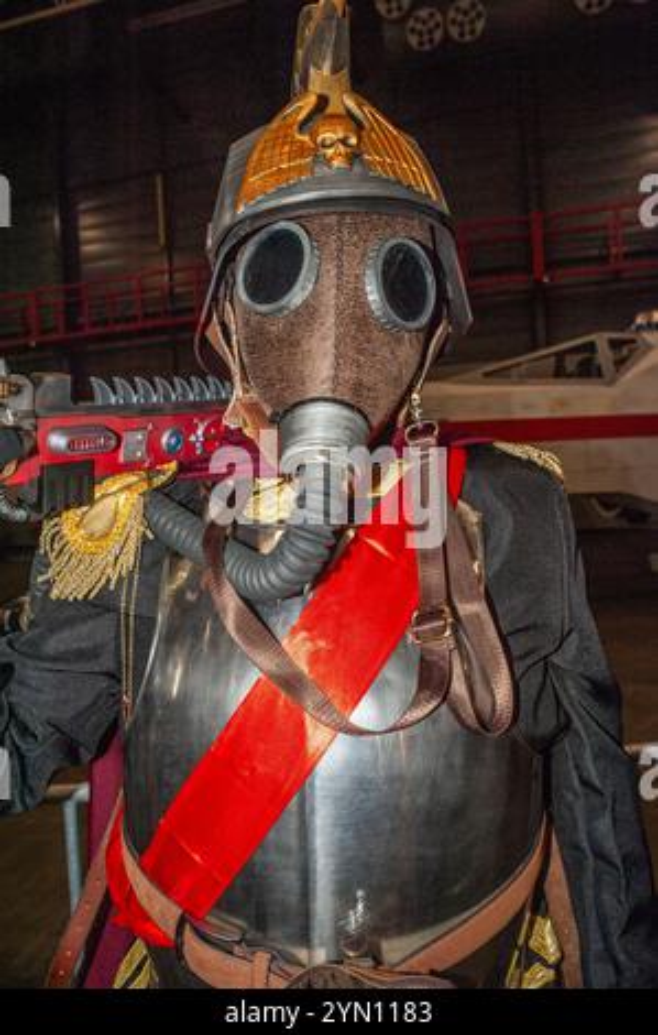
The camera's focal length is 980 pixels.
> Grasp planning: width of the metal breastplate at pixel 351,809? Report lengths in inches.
about 13.9 inches
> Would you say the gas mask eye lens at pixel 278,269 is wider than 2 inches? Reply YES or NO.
YES
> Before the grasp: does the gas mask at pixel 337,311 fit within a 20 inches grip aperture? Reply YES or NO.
YES
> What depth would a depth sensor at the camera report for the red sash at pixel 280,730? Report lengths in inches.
about 33.1 inches
